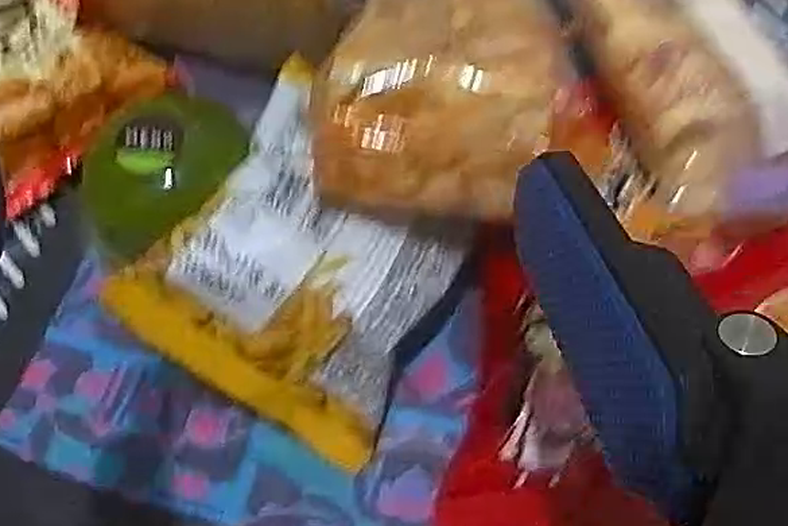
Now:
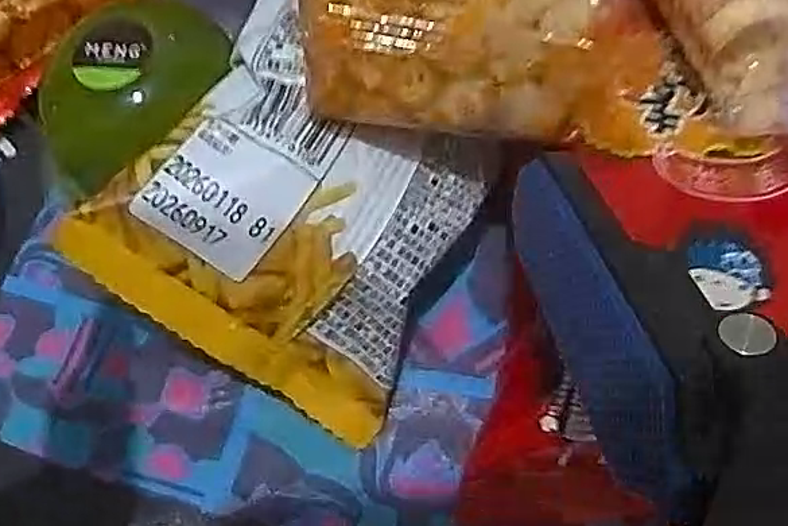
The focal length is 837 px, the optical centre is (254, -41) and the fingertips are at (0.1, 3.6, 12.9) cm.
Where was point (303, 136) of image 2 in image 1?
[310, 215]
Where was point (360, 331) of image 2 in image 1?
[355, 374]
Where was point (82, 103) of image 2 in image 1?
[123, 183]
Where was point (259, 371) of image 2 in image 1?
[269, 408]
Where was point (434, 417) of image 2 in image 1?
[416, 447]
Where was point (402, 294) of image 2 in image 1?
[390, 345]
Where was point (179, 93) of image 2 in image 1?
[206, 177]
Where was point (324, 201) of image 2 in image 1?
[326, 268]
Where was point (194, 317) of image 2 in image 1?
[216, 363]
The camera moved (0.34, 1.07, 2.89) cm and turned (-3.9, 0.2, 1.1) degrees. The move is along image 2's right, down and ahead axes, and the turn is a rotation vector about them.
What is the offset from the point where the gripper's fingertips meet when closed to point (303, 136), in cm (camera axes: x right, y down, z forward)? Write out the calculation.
In image 1: (310, 215)
Lens distortion: too large to triangulate
Estimated depth ≈ 13.7 cm
Right of the camera = (x - centre x) · depth / focal length = (303 - 254) · 13.7 / 837 = 0.8 cm
Down from the camera = (y - centre y) · depth / focal length = (136 - (-41)) · 13.7 / 837 = 2.9 cm
From the fingertips = (right, down, depth) - fingertips = (0.8, 2.9, 13.7) - (0.1, 3.6, 12.9) = (0.7, -0.7, 0.8) cm
Would the fingertips close on that exact spot? maybe
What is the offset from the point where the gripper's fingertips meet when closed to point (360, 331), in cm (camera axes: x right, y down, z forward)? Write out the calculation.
In image 1: (355, 374)
Lens distortion: too large to triangulate
Estimated depth ≈ 13.1 cm
Right of the camera ≈ 1.8 cm
Down from the camera ≈ 6.3 cm
From the fingertips = (right, down, depth) - fingertips = (1.8, 6.3, 13.1) - (0.1, 3.6, 12.9) = (1.7, 2.7, 0.2) cm
Would the fingertips close on that exact spot? no
